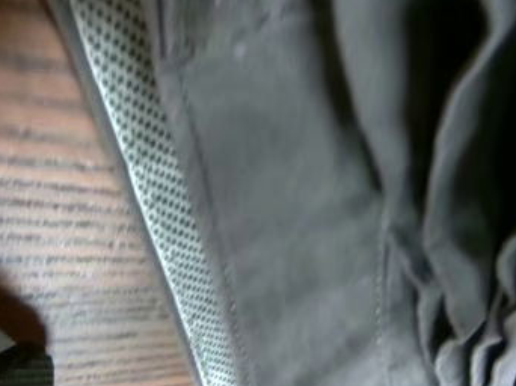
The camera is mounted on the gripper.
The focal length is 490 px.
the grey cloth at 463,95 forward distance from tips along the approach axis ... 1.8 cm
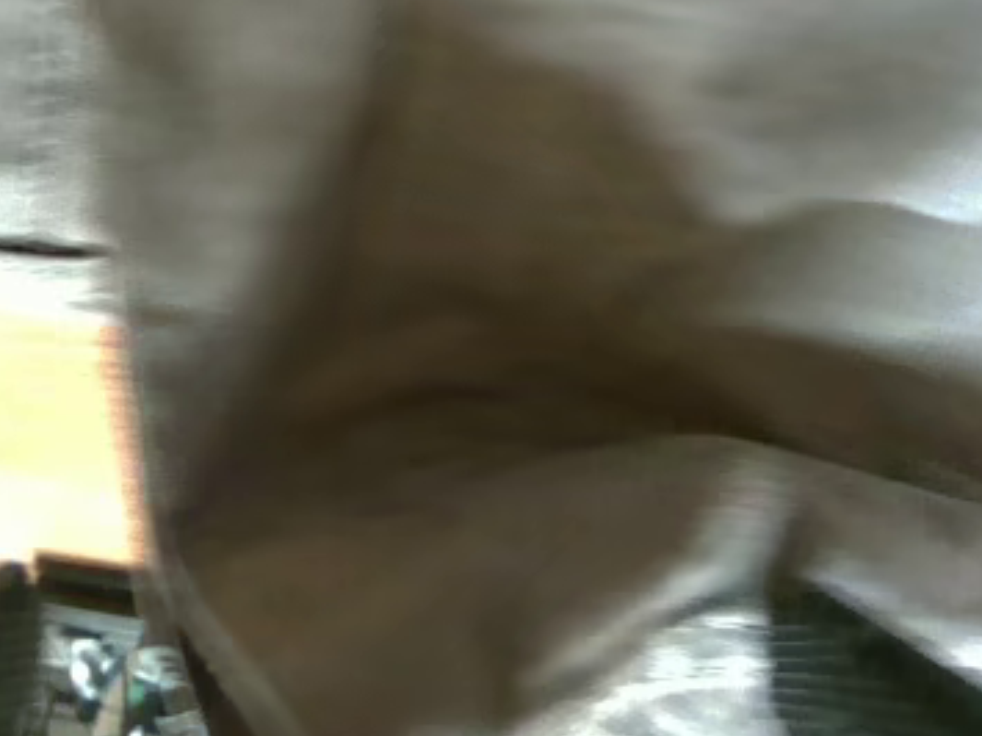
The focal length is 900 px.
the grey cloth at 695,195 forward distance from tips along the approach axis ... 6.4 cm
